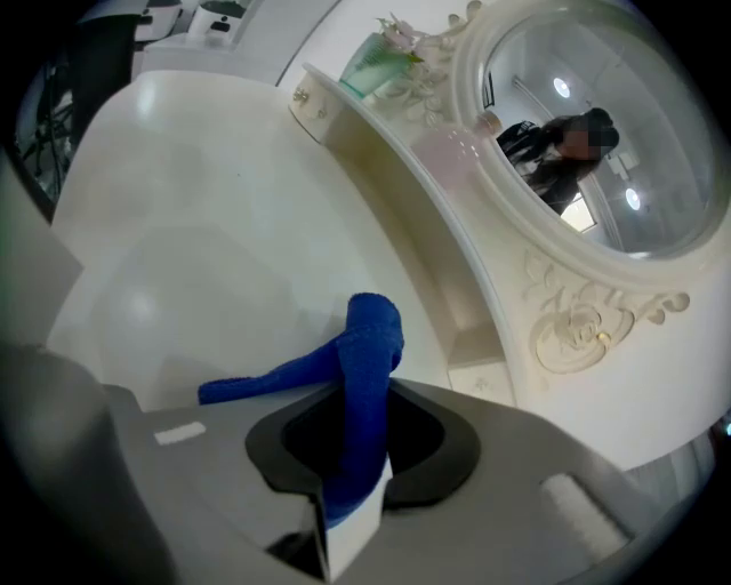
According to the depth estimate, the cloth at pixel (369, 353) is 9.3 centimetres from the camera.
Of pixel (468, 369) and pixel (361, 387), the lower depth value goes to pixel (361, 387).
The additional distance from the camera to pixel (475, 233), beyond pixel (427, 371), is 3.5 centimetres.
